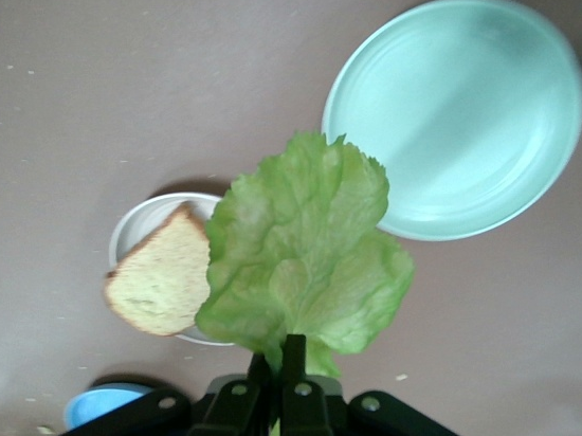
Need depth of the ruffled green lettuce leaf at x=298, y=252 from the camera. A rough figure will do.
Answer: It's roughly 16 cm from the lens.
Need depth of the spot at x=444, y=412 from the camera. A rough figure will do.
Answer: It's roughly 53 cm from the lens.
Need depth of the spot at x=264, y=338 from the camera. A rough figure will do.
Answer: It's roughly 16 cm from the lens.
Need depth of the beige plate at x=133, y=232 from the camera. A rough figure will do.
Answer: It's roughly 44 cm from the lens.
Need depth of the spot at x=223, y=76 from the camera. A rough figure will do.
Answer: It's roughly 35 cm from the lens.
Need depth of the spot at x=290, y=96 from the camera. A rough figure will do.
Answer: It's roughly 35 cm from the lens.
